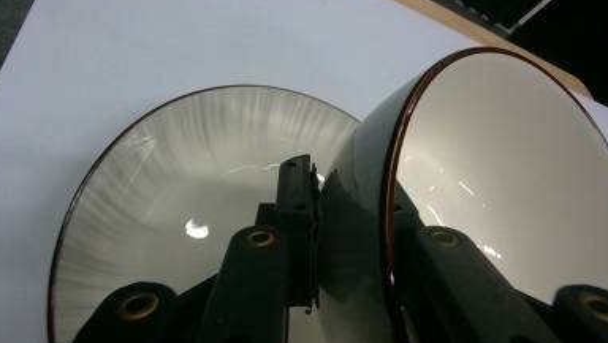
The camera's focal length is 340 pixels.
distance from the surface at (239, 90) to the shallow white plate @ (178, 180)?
5.3 cm
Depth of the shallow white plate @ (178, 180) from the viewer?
15.4 cm
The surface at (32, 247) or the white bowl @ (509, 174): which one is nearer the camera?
the surface at (32, 247)
